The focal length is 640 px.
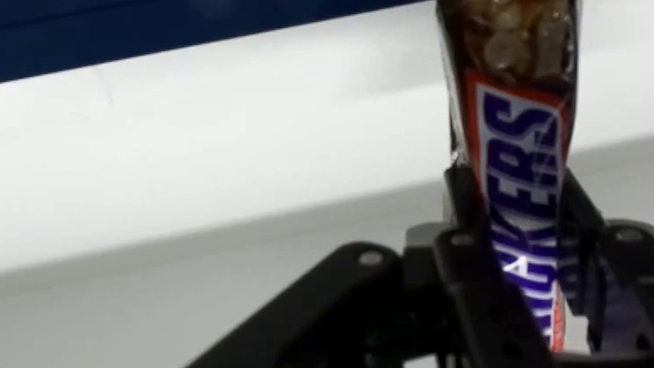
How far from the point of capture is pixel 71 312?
53.7 centimetres

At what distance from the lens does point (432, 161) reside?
15.95 inches

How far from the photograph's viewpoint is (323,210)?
1.543 ft

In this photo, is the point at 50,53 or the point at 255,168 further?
the point at 255,168

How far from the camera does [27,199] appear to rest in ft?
1.12

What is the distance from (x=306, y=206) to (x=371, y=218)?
0.09m

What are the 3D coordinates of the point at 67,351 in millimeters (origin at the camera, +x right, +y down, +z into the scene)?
(-198, 128, 531)

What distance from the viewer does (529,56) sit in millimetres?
131

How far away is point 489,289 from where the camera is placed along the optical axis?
0.333 ft

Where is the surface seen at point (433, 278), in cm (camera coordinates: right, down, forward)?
(2.0, 1.8, 12.3)

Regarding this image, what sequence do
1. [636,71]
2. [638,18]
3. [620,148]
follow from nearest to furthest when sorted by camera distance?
[638,18], [636,71], [620,148]

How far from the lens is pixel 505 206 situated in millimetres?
147

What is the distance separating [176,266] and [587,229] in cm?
44.5

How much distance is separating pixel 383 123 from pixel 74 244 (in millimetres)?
234

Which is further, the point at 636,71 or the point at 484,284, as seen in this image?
the point at 636,71

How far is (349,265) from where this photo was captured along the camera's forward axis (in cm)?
12.0

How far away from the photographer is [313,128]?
316 millimetres

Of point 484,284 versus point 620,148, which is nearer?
point 484,284

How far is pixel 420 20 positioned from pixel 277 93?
70 millimetres

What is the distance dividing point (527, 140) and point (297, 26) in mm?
111

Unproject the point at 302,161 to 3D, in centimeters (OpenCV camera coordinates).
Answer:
(-1.3, -1.2, 36.0)

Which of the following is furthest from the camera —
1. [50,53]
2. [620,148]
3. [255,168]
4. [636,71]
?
[620,148]

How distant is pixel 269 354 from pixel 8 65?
17.9 cm
